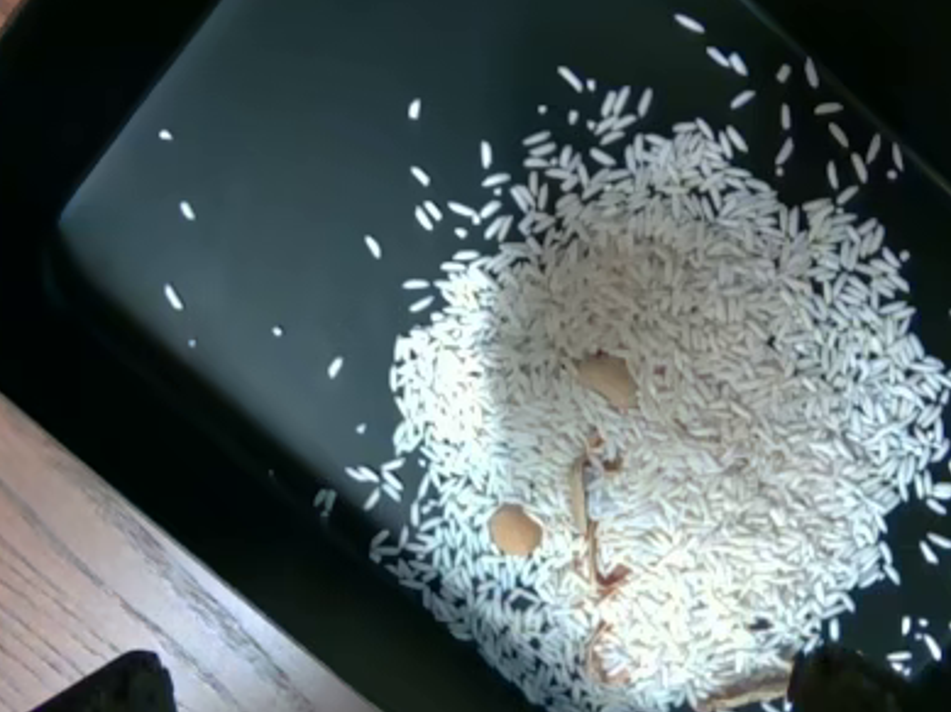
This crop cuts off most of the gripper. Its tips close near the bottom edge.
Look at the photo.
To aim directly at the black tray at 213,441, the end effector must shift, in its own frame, down.
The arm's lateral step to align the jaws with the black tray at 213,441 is 2.7 inches to the left.
